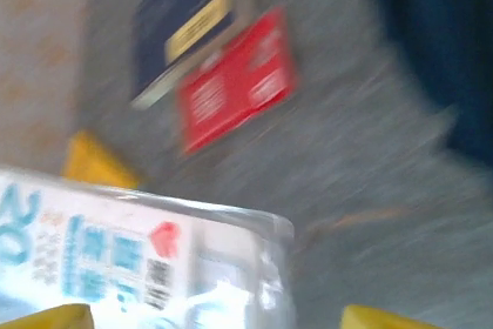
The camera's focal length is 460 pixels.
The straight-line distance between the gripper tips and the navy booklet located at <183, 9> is 0.432 meters.
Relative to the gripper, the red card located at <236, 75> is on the right.
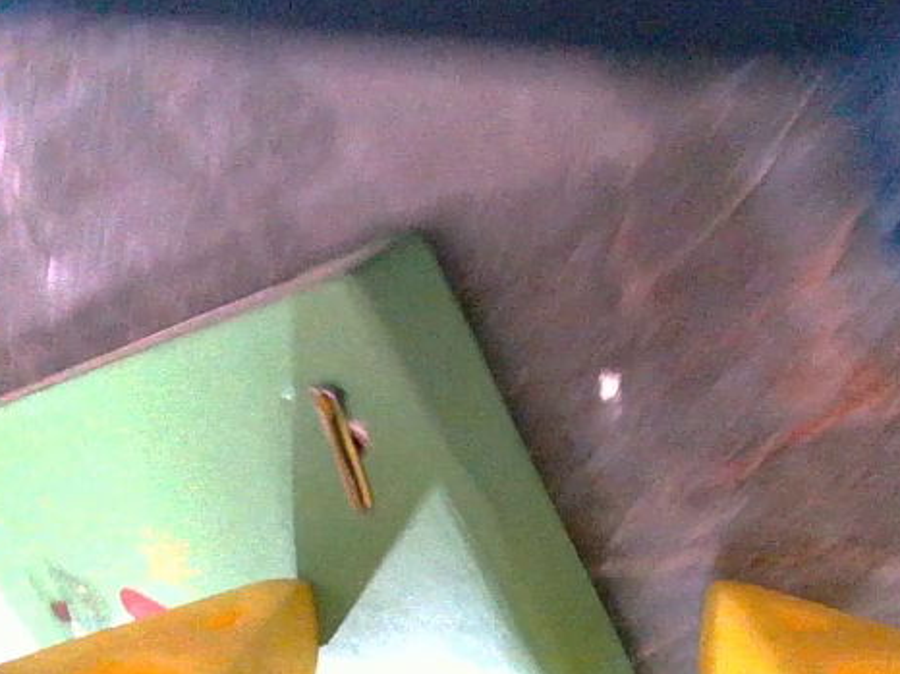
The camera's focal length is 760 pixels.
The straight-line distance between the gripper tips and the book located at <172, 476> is 0.045 meters.
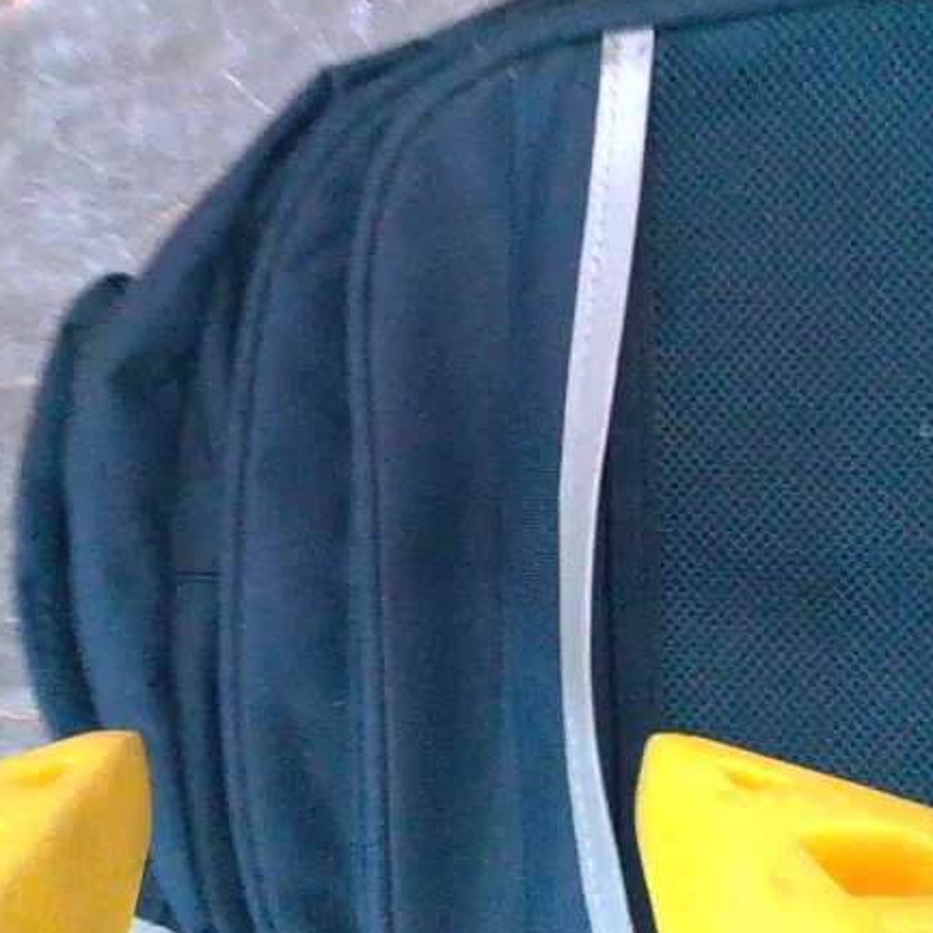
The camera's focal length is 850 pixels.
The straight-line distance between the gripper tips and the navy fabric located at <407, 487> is 0.084 meters.
